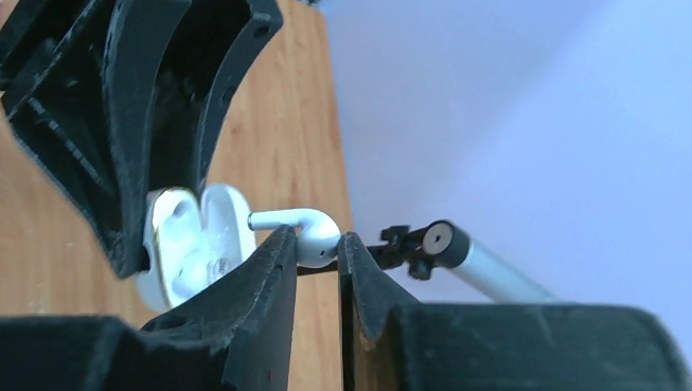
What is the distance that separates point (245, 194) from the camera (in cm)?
65.2

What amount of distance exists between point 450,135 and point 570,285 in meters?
0.273

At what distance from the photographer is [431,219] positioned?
727 mm

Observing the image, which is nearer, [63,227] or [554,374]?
[554,374]

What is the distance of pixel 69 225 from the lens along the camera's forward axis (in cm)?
46.4

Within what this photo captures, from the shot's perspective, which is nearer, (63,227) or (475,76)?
(63,227)

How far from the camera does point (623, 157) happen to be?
1.853 ft

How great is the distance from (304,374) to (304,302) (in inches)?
4.00

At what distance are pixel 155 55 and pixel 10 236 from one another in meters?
0.386

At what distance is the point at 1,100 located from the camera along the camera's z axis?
175mm

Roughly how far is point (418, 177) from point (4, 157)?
21.67 inches

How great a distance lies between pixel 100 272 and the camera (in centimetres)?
47.8

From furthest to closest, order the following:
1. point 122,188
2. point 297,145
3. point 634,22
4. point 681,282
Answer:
1. point 297,145
2. point 634,22
3. point 681,282
4. point 122,188

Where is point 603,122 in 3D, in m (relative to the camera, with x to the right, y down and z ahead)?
(0.327, -0.093, 0.581)

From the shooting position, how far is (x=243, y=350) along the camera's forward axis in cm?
6.5

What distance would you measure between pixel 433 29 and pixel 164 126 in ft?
2.094

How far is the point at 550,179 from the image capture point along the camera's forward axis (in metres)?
0.618

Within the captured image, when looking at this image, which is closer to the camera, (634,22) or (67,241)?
(67,241)

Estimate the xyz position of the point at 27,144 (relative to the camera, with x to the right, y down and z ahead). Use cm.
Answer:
(-12.9, -2.1, 17.8)

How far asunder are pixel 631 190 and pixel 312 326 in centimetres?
46.8

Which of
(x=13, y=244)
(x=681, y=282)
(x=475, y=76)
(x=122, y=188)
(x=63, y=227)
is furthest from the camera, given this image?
(x=475, y=76)

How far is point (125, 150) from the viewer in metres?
0.162

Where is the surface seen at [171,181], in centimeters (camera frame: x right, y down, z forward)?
(-7.9, -0.6, 20.3)
